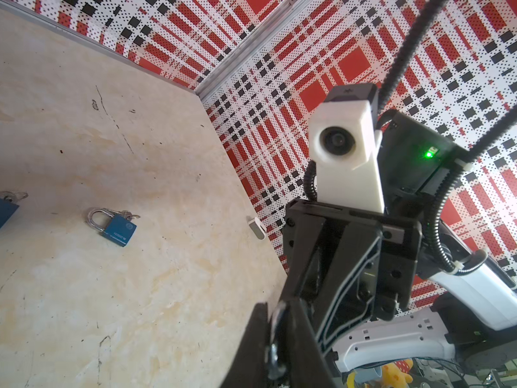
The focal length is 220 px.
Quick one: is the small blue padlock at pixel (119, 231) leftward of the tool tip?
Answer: yep
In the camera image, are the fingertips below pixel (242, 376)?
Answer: Nope.
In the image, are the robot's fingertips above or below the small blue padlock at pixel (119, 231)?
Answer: In the image, the robot's fingertips are below the small blue padlock at pixel (119, 231).
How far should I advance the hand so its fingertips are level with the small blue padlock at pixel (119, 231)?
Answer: Looks like 21 cm.
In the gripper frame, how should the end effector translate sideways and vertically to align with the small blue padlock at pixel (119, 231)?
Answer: Move 23 cm to the left and 11 cm down.
